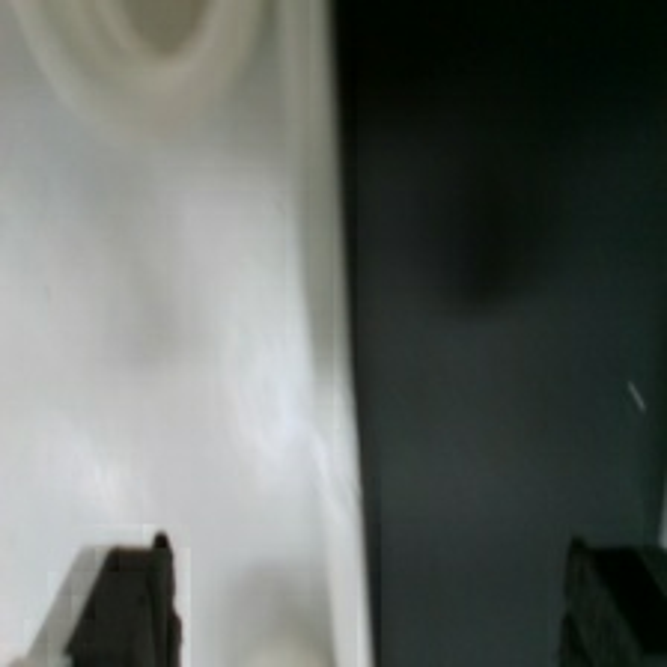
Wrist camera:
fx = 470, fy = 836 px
Q1. How far apart are the spot at (102,317) and the spot at (600,492) in real space, point to point in centimeters?
A1. 12.8 centimetres

Q2. I'm trying to figure out if the spot at (46,147) or the spot at (436,451) is closer to the camera. Which?
A2. The spot at (46,147)

Q3. what depth is the spot at (64,99) at
Use centimeters.
A3. 9.7 centimetres

Q4. Is the spot at (600,492) more in the foreground than the spot at (203,135)? Answer yes or no.
A4. No

Q5. What's the depth of the spot at (436,251) in this frame in centimeters?
A5. 10.9 centimetres

Q6. Checking: how far is the spot at (46,147) from the spot at (436,251) in centimeters?
A6. 8.5 centimetres

